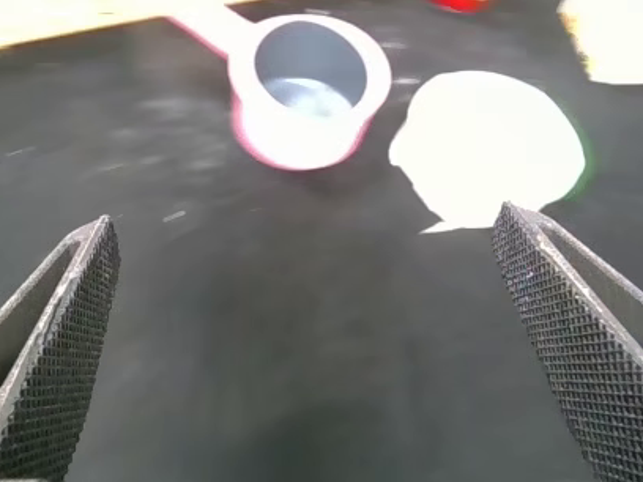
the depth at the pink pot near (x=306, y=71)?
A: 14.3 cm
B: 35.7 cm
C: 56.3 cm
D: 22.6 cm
B
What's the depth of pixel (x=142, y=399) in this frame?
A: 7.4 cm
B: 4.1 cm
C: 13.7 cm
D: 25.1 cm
D
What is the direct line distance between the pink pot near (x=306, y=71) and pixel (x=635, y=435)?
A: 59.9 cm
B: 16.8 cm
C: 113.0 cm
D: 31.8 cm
D
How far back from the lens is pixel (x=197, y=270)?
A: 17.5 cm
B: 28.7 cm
B
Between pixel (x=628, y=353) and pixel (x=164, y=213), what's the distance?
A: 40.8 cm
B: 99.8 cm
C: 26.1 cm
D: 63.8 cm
C
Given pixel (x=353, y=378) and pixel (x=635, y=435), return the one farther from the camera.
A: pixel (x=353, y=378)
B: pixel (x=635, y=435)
A
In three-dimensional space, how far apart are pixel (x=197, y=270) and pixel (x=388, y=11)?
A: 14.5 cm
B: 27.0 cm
B
